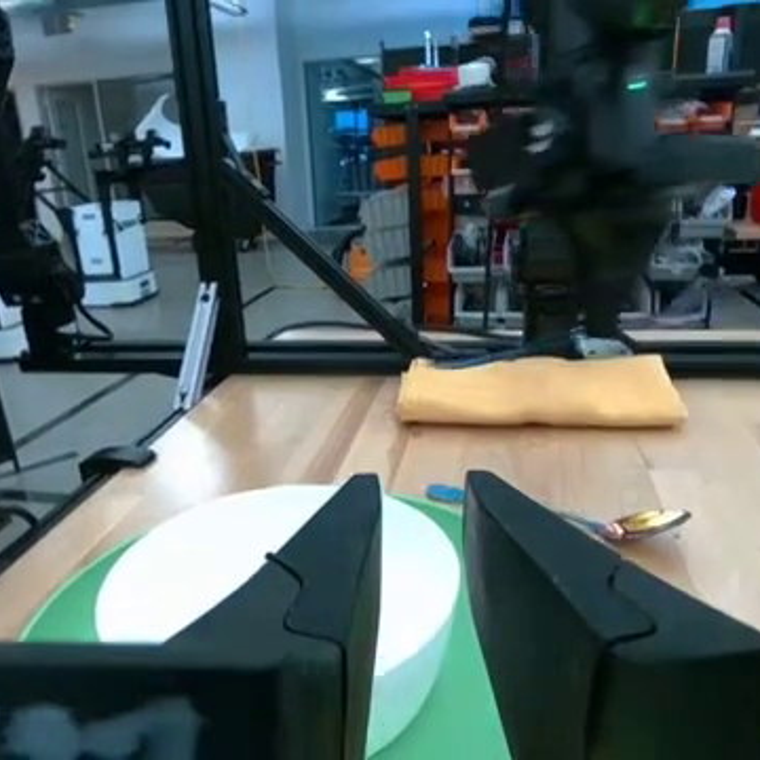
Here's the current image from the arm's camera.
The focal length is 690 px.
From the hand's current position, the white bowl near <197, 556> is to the left.
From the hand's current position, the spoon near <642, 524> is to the right.
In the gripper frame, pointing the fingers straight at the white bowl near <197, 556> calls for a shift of 8 cm to the left and 13 cm down.
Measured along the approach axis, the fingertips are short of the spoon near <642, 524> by 27 cm.
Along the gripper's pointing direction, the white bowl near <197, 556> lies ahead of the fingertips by 17 cm.
